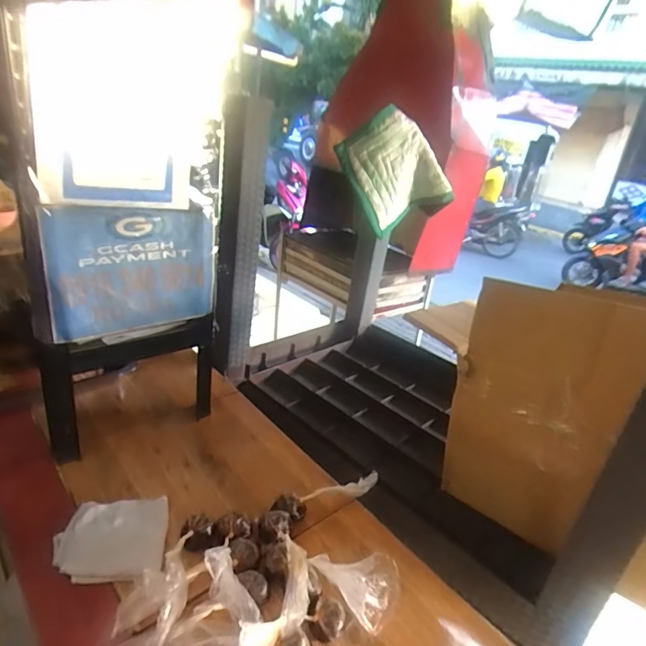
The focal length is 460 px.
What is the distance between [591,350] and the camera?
726 millimetres

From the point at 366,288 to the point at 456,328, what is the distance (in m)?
0.542

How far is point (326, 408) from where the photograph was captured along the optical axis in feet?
3.704

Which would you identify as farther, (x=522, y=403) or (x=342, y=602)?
(x=522, y=403)

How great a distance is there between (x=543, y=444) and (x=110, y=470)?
0.755 m

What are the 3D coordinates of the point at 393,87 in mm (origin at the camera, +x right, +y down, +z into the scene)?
(272, -911, 1785)

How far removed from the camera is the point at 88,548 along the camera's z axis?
673 millimetres

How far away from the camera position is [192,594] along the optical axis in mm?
642

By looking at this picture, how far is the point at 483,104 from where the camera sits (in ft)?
5.376

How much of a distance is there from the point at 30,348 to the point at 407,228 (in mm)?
1620

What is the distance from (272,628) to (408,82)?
180.8cm

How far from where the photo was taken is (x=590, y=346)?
2.385 ft

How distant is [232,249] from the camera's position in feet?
3.421

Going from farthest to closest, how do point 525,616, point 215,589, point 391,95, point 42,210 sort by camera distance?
point 391,95, point 525,616, point 42,210, point 215,589

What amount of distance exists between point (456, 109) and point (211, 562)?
153.3 centimetres

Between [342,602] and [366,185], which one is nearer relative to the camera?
[342,602]

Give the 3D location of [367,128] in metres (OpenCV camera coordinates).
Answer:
(0.118, -0.513, 1.218)

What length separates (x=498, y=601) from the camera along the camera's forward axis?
744 mm

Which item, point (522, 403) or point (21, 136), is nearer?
point (21, 136)

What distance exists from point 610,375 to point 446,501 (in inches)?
16.64

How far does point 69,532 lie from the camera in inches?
27.29

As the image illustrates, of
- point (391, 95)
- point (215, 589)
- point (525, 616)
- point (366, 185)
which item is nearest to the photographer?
point (215, 589)

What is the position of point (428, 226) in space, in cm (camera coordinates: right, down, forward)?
(38.7, -35.5, 169.8)
